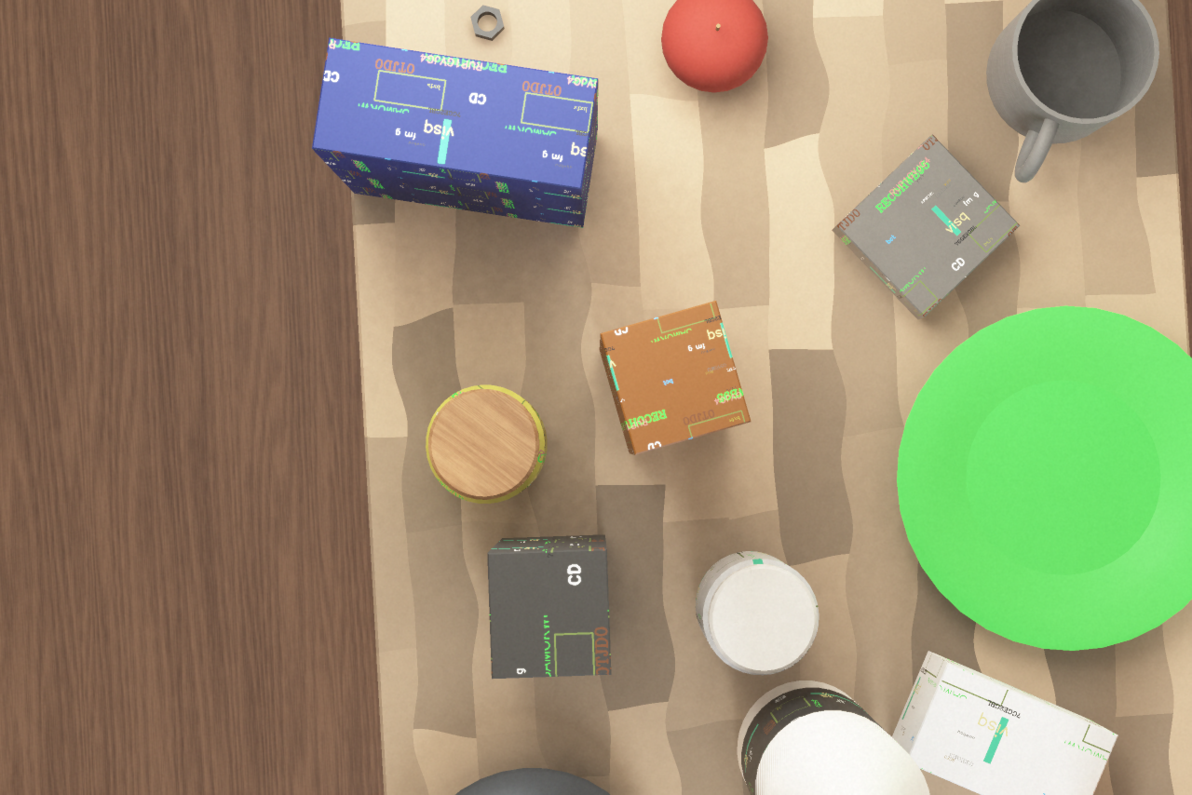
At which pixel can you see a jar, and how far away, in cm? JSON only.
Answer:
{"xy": [486, 444], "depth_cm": 127.4}

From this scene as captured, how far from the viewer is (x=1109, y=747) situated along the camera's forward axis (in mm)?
1294

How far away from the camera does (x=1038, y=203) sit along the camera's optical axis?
1378 mm

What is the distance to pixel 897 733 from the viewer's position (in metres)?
1.357

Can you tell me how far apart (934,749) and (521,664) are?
0.912 ft

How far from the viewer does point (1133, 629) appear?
135.2 centimetres

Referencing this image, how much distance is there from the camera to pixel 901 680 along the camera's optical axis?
1371mm

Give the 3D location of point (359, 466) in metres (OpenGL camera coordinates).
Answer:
(-0.222, -0.065, -2.009)

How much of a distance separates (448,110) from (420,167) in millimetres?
35

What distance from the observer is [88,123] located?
2016 mm

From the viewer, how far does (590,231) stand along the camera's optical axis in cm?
137.7

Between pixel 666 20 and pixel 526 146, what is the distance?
214mm

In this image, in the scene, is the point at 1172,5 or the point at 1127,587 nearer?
the point at 1127,587

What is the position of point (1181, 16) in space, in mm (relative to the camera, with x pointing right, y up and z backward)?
(553, 360, -2020)

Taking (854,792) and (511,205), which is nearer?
(854,792)

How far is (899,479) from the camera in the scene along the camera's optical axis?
1353mm

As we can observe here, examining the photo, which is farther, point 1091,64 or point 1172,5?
point 1172,5

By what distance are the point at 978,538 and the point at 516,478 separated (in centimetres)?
30.9
